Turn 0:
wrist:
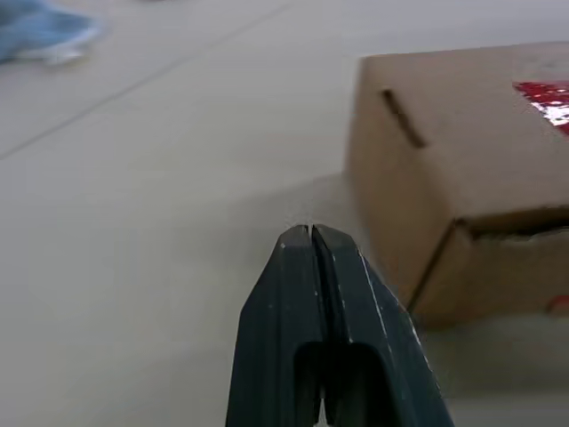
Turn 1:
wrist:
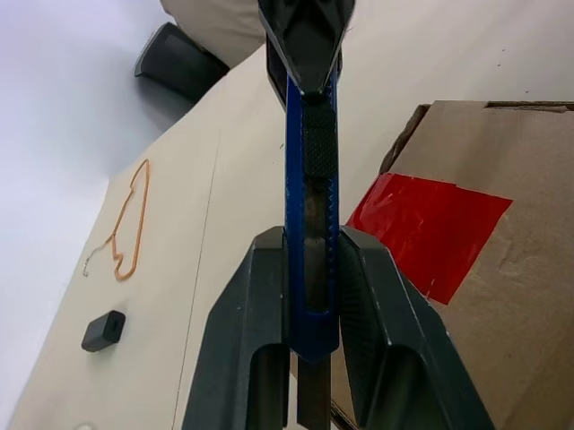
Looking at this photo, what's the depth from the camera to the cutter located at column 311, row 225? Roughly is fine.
Looks like 85 millimeters.
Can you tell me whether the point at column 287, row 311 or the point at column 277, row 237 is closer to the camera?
The point at column 287, row 311 is closest.
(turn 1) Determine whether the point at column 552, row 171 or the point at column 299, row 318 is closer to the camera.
Going with the point at column 299, row 318.
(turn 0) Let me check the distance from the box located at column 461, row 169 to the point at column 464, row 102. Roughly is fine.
Somewhere around 44 millimeters.
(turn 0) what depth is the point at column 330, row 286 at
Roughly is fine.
It's about 67 millimeters away.
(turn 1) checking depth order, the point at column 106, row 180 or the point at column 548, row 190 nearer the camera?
The closer one is the point at column 548, row 190.
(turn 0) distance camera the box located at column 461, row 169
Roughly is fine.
The box located at column 461, row 169 sits about 104 millimeters away.
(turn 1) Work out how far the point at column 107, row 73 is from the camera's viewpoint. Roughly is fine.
Around 848 millimeters.
